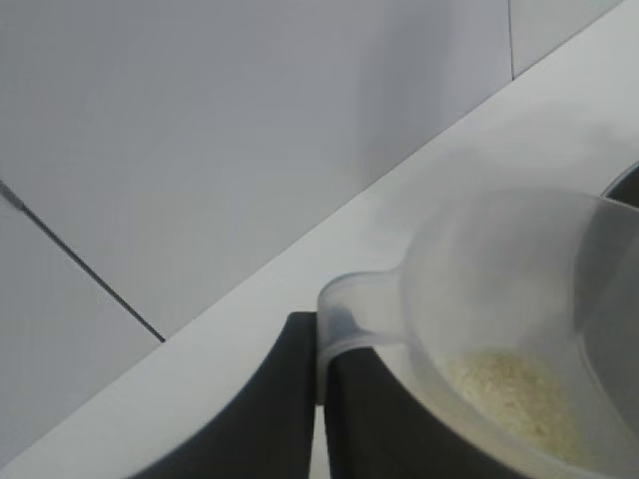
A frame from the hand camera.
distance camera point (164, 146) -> 34.2 centimetres
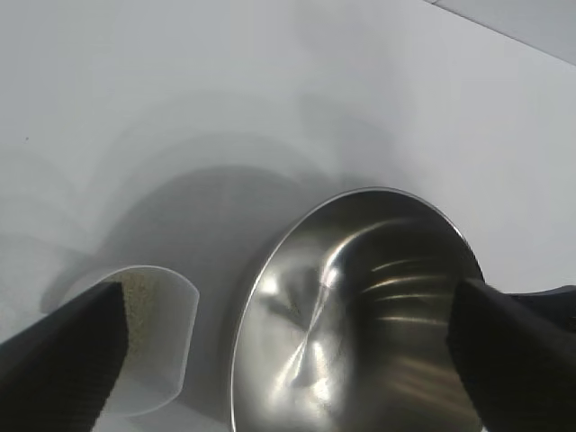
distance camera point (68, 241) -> 29.0 centimetres
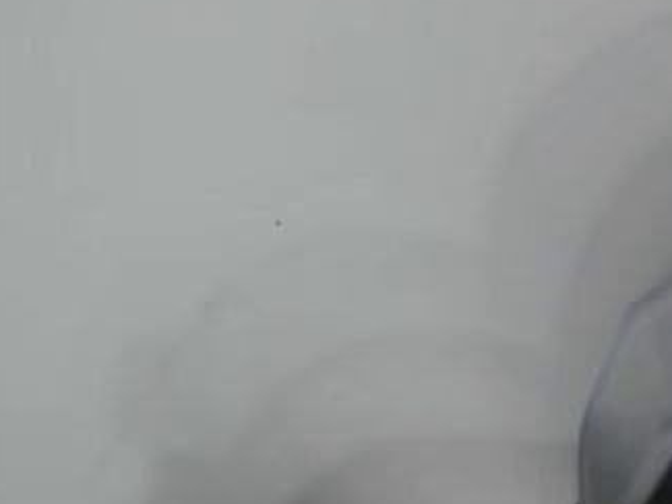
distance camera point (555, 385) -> 19.0 centimetres
